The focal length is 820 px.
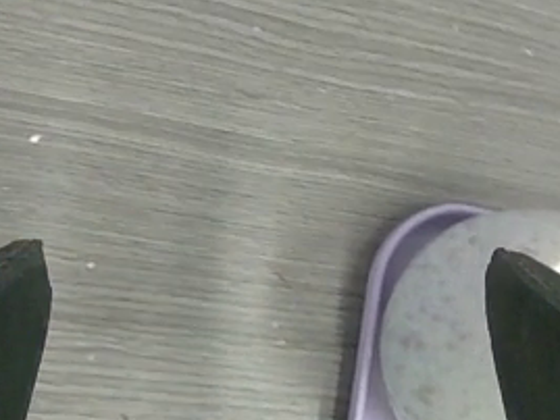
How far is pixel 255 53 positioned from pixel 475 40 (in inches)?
3.74

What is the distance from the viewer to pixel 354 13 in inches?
12.16

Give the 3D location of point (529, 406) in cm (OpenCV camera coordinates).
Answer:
(3.8, 3.0, 12.5)

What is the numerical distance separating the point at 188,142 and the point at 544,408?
7.40 inches

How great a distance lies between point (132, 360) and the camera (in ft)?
0.895

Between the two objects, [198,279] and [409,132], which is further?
[409,132]

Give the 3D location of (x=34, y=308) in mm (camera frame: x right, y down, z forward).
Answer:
(-42, 17, 139)

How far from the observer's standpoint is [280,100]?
296mm

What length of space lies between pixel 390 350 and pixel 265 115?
9.4 cm

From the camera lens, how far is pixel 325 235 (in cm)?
29.9

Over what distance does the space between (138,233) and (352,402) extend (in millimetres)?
95

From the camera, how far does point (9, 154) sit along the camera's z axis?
0.863 feet

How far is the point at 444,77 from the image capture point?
321mm

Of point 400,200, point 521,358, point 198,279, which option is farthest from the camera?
point 400,200

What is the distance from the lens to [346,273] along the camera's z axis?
0.301m

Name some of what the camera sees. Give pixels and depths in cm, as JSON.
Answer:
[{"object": "cream cup", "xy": [444, 364], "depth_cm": 24.0}]

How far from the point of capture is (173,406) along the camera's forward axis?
277 millimetres

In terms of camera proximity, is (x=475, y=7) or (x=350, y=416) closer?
(x=350, y=416)
